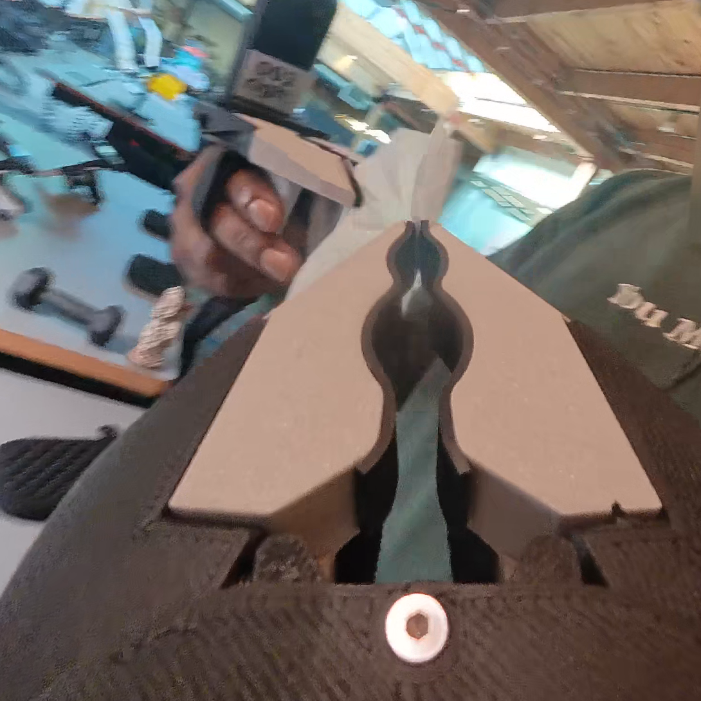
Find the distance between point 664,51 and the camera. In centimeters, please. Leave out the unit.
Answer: 384.0
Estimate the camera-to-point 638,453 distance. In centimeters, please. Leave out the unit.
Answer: 7.0
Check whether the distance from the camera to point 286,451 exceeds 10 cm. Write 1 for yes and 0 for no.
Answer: 0
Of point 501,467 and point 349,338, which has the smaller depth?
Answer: point 501,467
